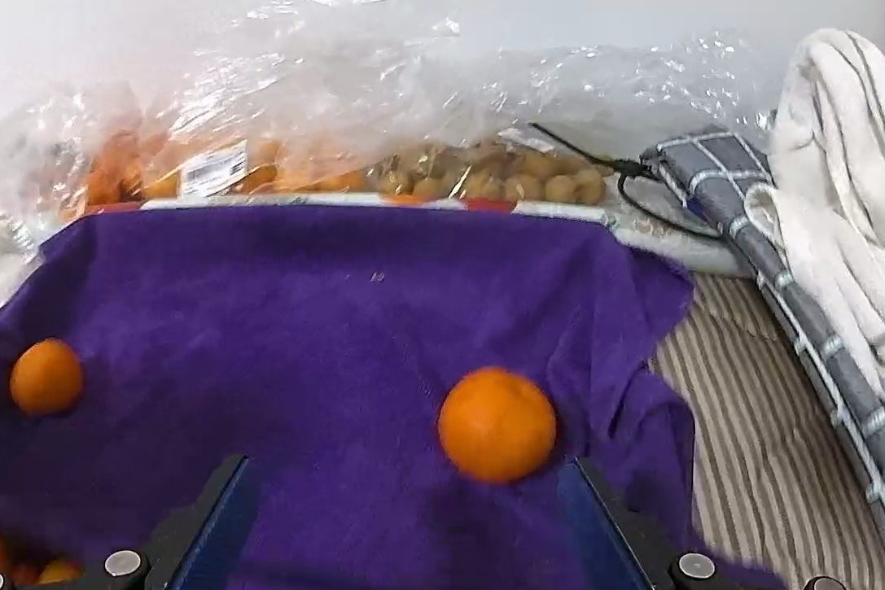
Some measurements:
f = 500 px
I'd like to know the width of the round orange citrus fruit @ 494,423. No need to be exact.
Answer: 4 cm.
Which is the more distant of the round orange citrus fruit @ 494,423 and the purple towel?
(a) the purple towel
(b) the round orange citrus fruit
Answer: a
